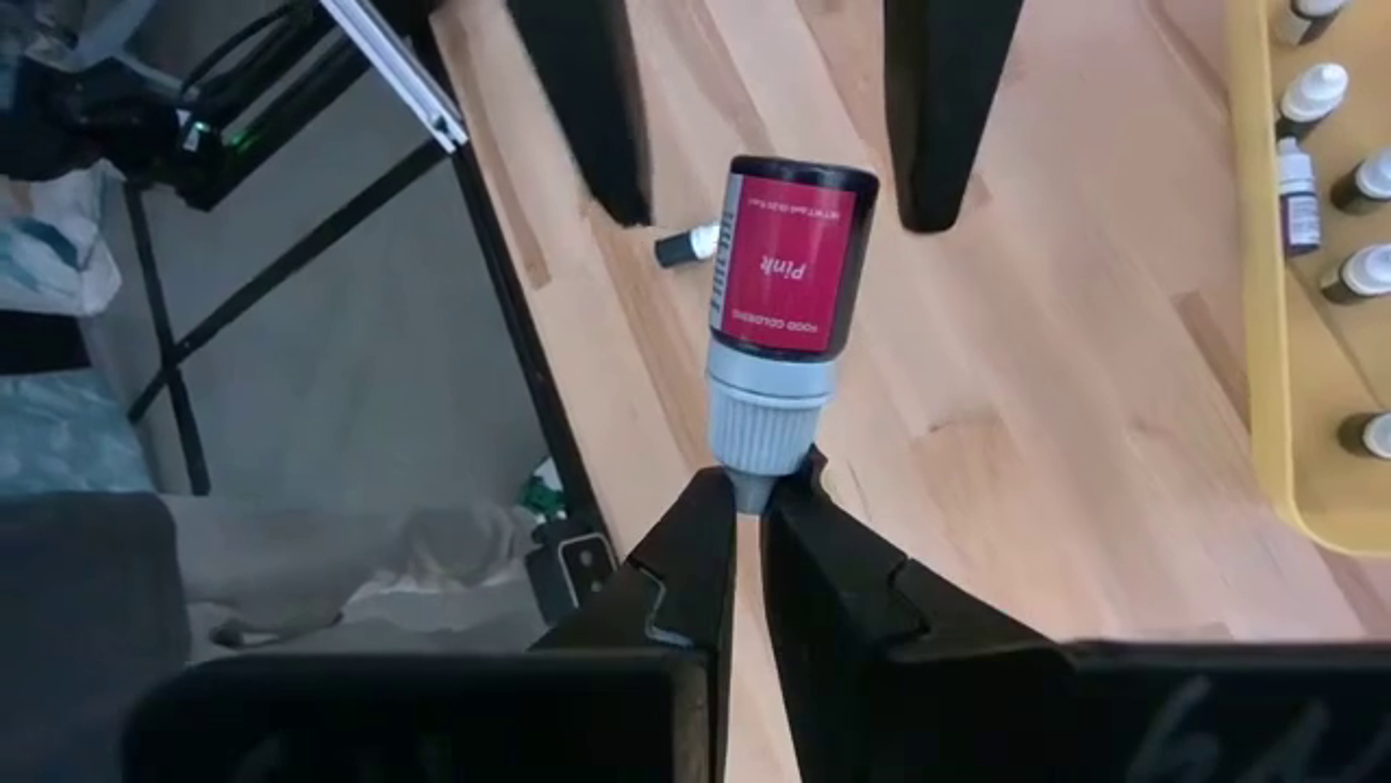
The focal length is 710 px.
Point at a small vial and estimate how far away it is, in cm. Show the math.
Pixel: (1300, 225)
Edge pixels: (1298, 146), (1302, 252)
Apparent size = sqrt((1302 - 1298)^2 + (252 - 146)^2) = 106 px
Actual size ≈ 4.4 cm
Depth = focal length * actual size / apparent size = 710 * 4.4 / 106 = 29.5 cm
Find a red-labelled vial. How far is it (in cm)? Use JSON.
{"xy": [798, 205], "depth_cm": 8.0}
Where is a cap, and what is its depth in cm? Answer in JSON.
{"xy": [1316, 94], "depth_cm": 26.7}
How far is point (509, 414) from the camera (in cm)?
151.2
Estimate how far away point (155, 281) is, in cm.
211.8
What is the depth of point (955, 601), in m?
0.067
